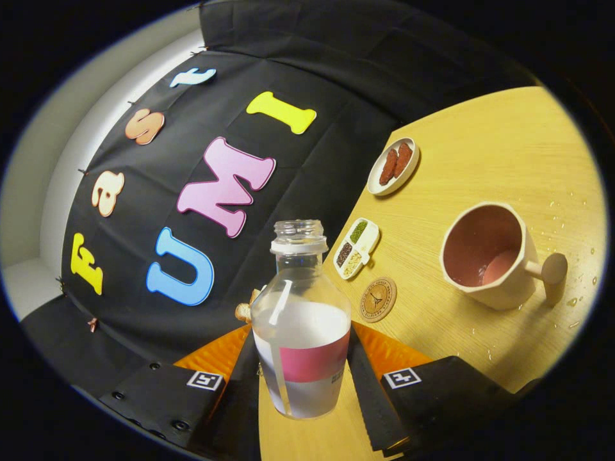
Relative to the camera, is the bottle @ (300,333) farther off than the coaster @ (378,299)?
nope
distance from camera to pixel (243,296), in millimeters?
Its depth is about 746 mm.
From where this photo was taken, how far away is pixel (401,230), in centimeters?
46.0 cm, roughly.
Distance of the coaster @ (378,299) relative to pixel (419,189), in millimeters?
Looks like 320 mm.
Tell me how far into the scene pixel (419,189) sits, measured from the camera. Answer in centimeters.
Looks like 46.7 cm.
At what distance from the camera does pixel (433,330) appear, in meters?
0.229 m.
